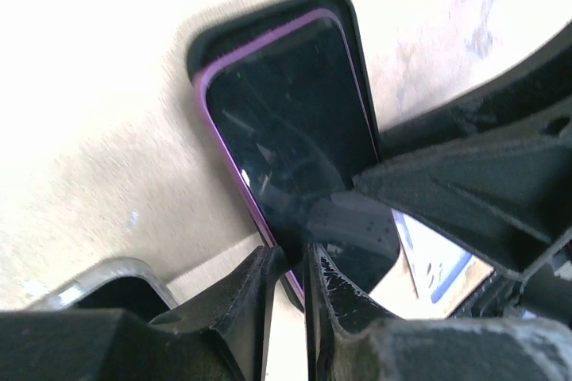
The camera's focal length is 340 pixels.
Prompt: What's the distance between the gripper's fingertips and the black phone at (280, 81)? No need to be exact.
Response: The fingertips are 0.07 meters from the black phone at (280, 81).

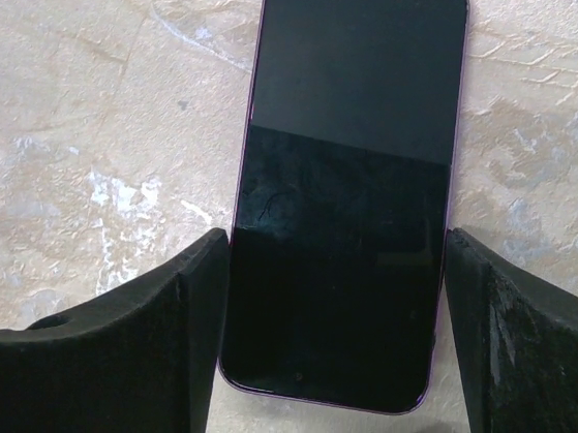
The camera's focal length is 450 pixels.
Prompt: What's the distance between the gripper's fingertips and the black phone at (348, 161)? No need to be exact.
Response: The fingertips are 0.03 meters from the black phone at (348, 161).

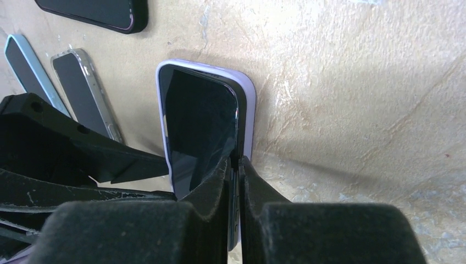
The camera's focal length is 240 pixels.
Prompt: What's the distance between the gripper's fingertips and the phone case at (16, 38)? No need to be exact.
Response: The fingertips are 0.34 meters from the phone case at (16, 38).

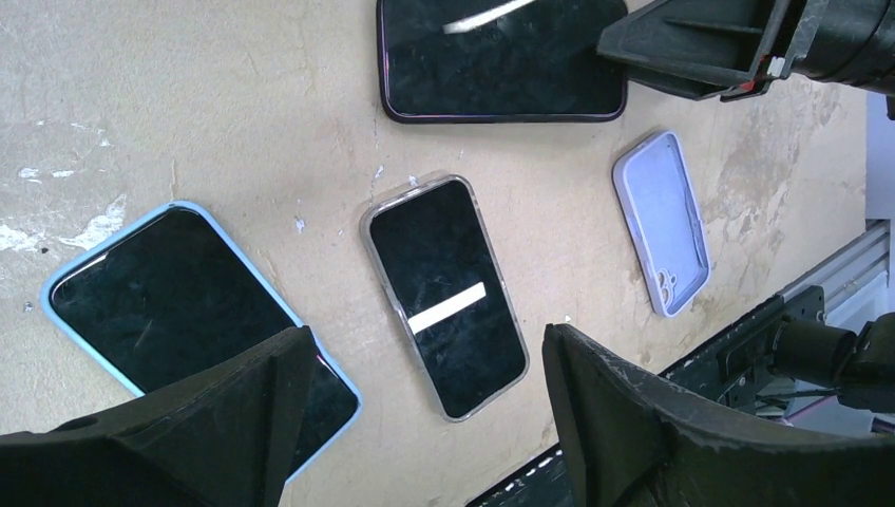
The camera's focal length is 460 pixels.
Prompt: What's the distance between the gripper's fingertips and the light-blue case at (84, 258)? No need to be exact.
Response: The fingertips are 0.16 meters from the light-blue case at (84, 258).

